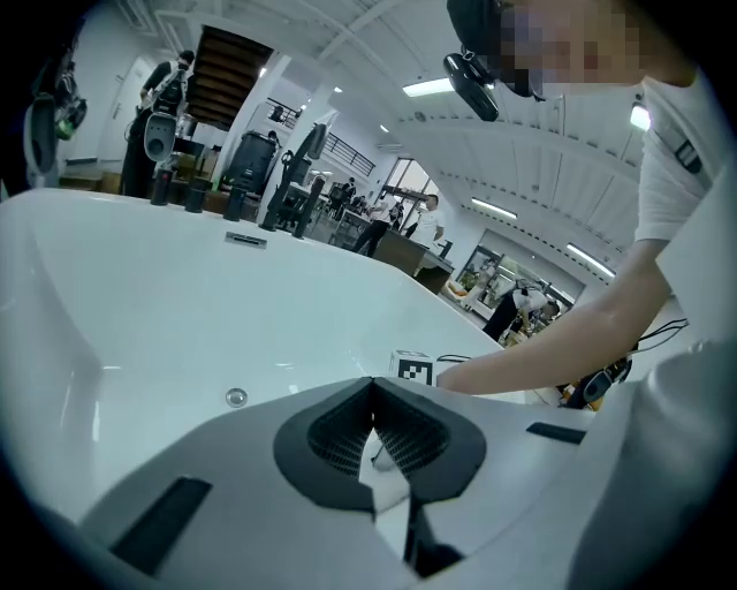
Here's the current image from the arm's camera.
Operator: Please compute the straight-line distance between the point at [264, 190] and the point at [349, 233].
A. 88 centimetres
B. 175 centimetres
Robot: B.
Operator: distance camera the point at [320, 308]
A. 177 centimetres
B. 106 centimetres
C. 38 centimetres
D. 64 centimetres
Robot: D.
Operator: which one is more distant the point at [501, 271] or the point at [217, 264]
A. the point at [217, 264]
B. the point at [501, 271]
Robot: B.
